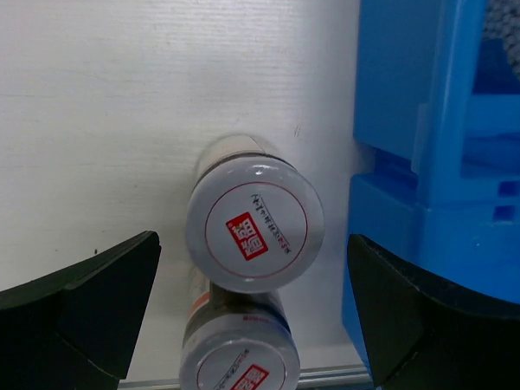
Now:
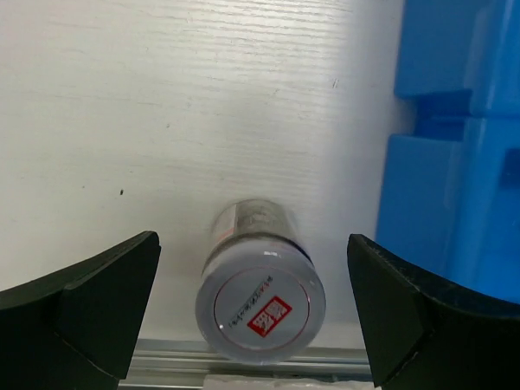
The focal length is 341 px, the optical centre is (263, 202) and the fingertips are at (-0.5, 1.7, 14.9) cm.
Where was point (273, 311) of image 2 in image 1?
[252, 377]
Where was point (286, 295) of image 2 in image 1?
[263, 362]
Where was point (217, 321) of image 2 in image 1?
[199, 386]
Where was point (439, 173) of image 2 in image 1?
[396, 233]
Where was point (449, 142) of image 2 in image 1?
[404, 205]
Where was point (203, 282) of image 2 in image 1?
[188, 354]
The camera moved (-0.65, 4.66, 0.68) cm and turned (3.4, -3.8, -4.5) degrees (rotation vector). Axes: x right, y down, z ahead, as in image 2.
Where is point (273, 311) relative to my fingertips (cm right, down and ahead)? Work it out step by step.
In image 1: (252, 377)
Lens distortion: small
With the camera's turn undone = (252, 377) rotated by (-3.4, 3.8, 4.5) degrees = (260, 403)
Shift in y = 403 - 311 = 92 px
Pixels from centre = 403 - 202 = 201 px
Depth = (focal length · move down - pixels from centre · move ahead) / shift = (341 · 4.66 - 201 · 0.68) / 92 = (1589.06 - 136.68) / 92 = 1452.38 / 92 = 15.8 cm
Right of the camera = (x - centre x) · depth / focal length = (273 - 263) · 15.8 / 341 = 0.5 cm
Down from the camera = (y - centre y) · depth / focal length = (311 - 202) · 15.8 / 341 = 5.1 cm
Offset = (right, down, depth) - fingertips = (0.5, 5.1, 15.8) - (-0.5, 1.7, 14.9) = (1.0, 3.4, 0.9) cm
Would the fingertips close on that exact spot? no
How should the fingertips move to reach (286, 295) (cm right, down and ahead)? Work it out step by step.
In image 1: (263, 362)
Lens distortion: small
With the camera's turn undone = (263, 362) rotated by (-3.4, 3.8, 4.5) degrees = (272, 388)
Shift in y = 388 - 295 = 93 px
Pixels from centre = 388 - 202 = 186 px
Depth = (focal length · move down - pixels from centre · move ahead) / shift = (341 · 4.66 - 186 · 0.68) / 93 = (1589.06 - 126.48) / 93 = 1462.58 / 93 = 15.7 cm
Right of the camera = (x - centre x) · depth / focal length = (286 - 263) · 15.7 / 341 = 1.1 cm
Down from the camera = (y - centre y) · depth / focal length = (295 - 202) · 15.7 / 341 = 4.3 cm
Offset = (right, down, depth) - fingertips = (1.1, 4.3, 15.7) - (-0.5, 1.7, 14.9) = (1.6, 2.6, 0.8) cm
Would the fingertips close on that exact spot? no
